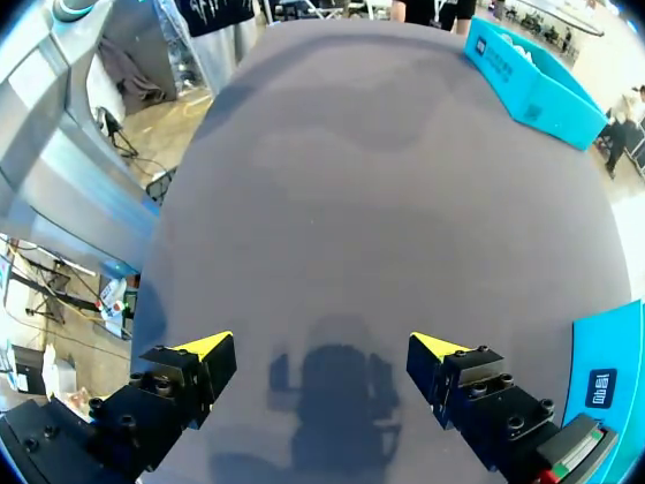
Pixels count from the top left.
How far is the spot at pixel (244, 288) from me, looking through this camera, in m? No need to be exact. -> About 0.26 m.
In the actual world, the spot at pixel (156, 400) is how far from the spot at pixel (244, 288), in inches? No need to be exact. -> About 9 in.
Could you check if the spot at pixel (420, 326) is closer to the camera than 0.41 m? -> Yes.
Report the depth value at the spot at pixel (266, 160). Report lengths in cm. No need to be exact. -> About 33 cm.
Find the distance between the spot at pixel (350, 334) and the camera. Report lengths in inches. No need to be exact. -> About 9 in.
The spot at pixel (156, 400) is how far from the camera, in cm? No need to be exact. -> About 5 cm.
